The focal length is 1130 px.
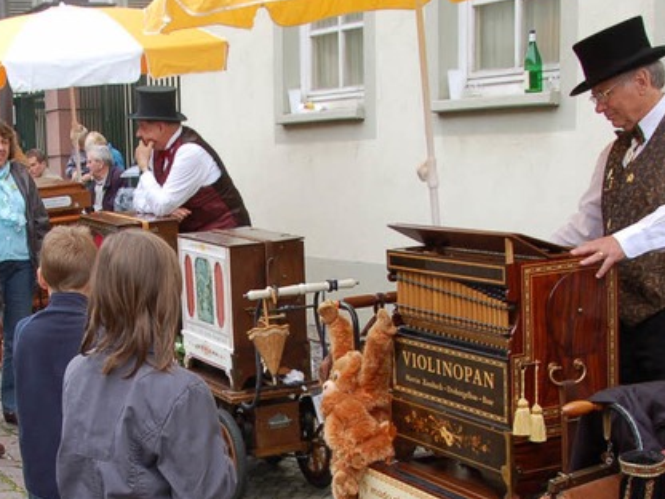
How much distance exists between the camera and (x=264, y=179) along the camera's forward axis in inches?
394

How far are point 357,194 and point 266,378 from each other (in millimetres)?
3918

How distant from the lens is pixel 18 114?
1488cm

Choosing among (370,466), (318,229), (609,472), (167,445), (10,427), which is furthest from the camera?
(318,229)

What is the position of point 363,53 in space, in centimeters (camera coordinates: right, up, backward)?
(24, 152, -884)

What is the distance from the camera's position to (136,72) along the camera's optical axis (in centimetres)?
714

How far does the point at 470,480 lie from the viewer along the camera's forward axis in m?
3.73

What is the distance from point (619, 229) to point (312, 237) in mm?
5837

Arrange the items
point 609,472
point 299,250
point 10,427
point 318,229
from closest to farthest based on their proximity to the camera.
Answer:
point 609,472 → point 299,250 → point 10,427 → point 318,229

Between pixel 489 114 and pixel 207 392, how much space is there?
201 inches

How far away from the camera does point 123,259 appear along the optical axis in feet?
8.29

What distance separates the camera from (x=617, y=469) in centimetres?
311

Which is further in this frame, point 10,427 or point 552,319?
point 10,427

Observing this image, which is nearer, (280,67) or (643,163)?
(643,163)

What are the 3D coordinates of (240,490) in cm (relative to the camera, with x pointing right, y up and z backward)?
(-41, -107, -502)

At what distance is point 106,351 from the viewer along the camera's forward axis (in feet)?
8.43

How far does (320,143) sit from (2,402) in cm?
357

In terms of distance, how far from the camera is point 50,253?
10.4ft

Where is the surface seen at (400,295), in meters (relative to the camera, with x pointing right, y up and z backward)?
(0.23, -0.15, -3.81)

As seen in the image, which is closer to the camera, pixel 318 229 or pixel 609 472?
pixel 609 472

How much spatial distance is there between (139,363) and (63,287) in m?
0.74

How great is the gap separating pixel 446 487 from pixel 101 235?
320 cm

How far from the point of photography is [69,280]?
3176 mm
